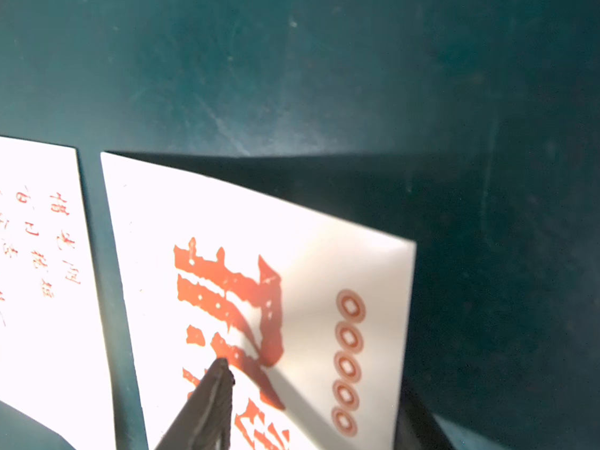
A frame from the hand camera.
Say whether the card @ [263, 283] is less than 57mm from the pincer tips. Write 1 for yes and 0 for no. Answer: 1
